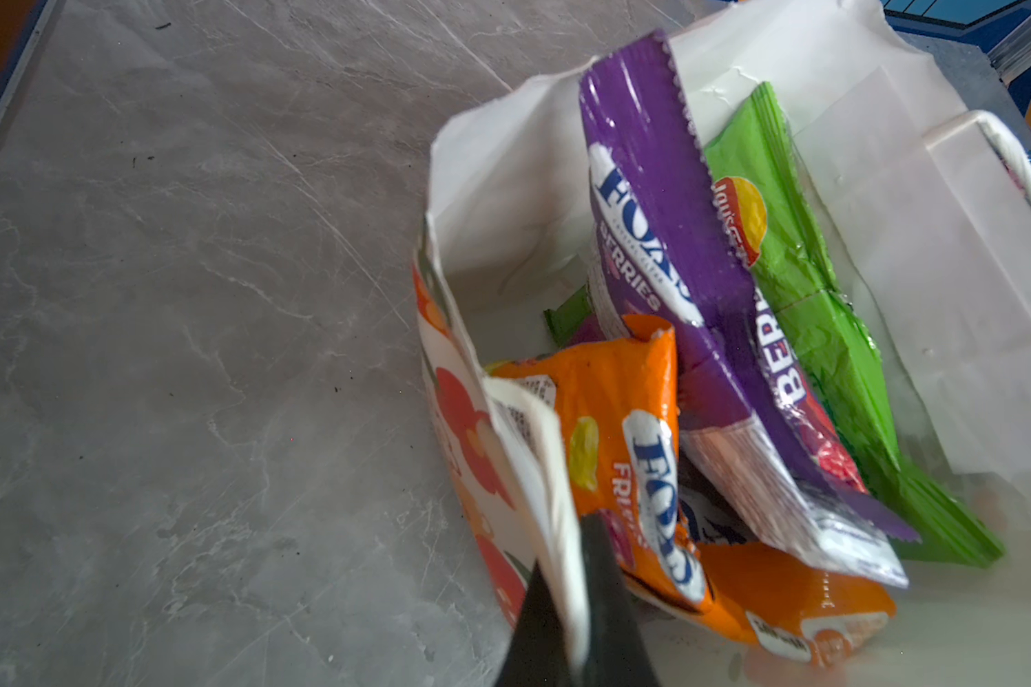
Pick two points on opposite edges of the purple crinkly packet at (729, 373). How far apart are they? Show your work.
Real span ≈ 11.7 cm
Edges: (581, 81), (829, 569)
Span in pixels = sqrt((829 - 581)^2 + (569 - 81)^2) = 547 px
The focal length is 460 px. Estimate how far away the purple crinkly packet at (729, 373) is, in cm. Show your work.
Depth = focal length * real span / span in pixels = 460 * 11.7 / 547 = 9.8 cm
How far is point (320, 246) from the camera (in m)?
0.351
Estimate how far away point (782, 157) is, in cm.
17.8
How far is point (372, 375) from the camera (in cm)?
32.4
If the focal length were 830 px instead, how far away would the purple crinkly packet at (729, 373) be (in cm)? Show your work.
Depth = focal length * real span / span in pixels = 830 * 11.7 / 547 = 17.8 cm
